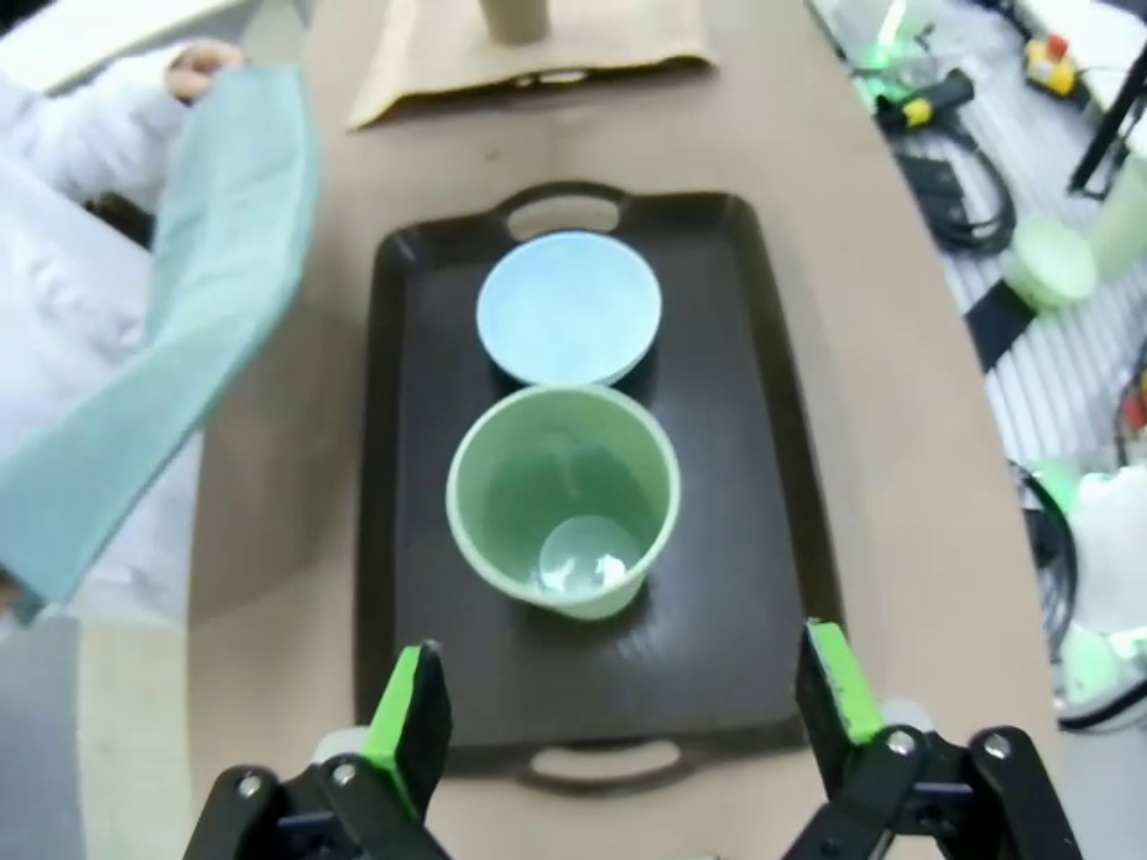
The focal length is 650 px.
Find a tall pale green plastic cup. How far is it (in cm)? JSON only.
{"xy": [565, 500], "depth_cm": 36.7}
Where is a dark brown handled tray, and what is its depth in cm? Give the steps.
Location: (784, 450)
Endpoints: (360, 484), (819, 491)
Span in the image = √((819 - 360)² + (491 - 484)²) = 459 px
True span ≈ 28.6 cm
Distance from the camera = focal length · true span / span in the image = 650 · 28.6 / 459 = 40.5 cm
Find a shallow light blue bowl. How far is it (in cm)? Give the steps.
Location: (569, 310)
Endpoints: (475, 307), (662, 307)
Span in the image = 662 - 475 = 187 px
True span ≈ 11.6 cm
Distance from the camera = focal length · true span / span in the image = 650 · 11.6 / 187 = 40.3 cm
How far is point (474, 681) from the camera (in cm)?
37.0
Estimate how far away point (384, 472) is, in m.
0.415
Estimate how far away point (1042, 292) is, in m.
0.562
